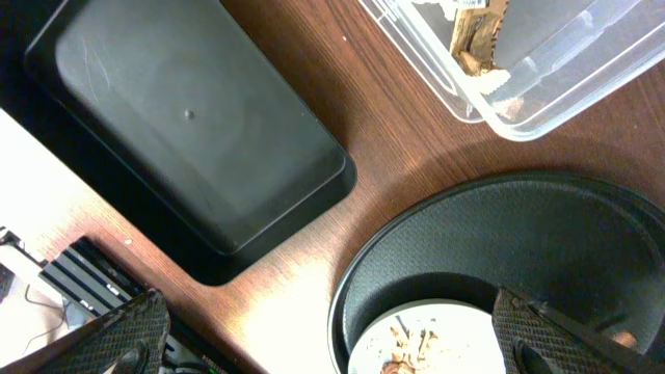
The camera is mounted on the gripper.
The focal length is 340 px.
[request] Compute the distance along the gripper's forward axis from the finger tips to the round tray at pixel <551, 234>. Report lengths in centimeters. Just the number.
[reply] 19.8
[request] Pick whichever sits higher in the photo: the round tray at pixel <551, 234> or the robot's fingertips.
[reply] The round tray at pixel <551, 234>.
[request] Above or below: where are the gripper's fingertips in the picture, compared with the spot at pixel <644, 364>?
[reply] Above.
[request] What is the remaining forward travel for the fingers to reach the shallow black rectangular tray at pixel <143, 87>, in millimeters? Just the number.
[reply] 228
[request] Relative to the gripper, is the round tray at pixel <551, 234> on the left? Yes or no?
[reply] No.
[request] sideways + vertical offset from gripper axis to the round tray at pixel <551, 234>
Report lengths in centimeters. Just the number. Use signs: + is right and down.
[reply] [21.1, 10.9]
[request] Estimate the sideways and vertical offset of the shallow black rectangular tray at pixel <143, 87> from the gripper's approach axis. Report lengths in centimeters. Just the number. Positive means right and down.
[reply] [-16.3, -2.2]
